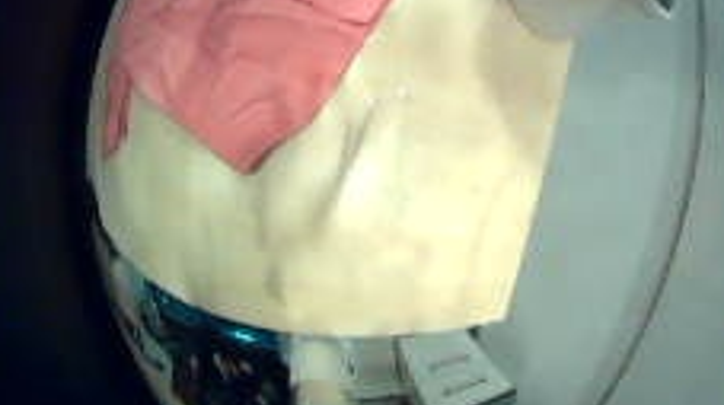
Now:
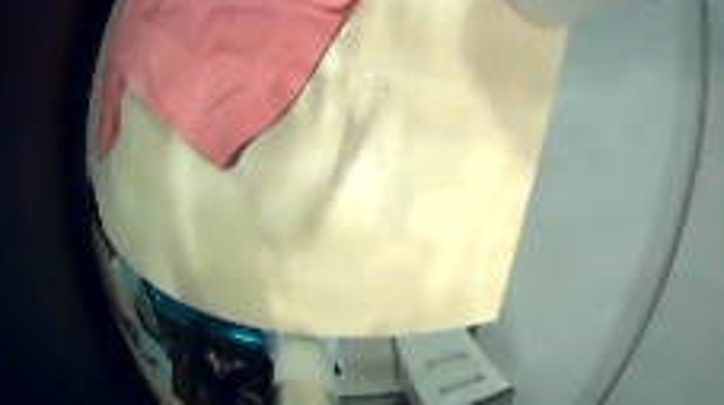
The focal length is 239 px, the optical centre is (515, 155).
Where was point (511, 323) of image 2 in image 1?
[516, 324]
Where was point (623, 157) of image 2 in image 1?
[623, 163]
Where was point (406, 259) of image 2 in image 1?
[421, 261]
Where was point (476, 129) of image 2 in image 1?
[488, 137]
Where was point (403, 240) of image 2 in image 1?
[418, 242]
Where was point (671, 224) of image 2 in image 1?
[669, 227]
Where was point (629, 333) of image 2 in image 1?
[630, 333]
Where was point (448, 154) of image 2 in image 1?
[461, 161]
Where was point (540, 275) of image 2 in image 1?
[542, 278]
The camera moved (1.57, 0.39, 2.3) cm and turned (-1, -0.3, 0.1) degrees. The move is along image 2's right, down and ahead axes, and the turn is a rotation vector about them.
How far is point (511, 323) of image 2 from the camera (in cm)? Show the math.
Match in image 1: (516, 324)
Lens distortion: too large to triangulate
Depth by eye ≈ 97.9 cm
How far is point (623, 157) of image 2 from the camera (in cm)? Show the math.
Match in image 1: (623, 163)
Lens distortion: small
Corrected for the turn = (623, 163) rotated by (1, 0.3, -0.1) degrees = (624, 159)
Disparity in y = 159 − 157 = 2 px, too small to triangulate
Depth by eye ≈ 74.3 cm
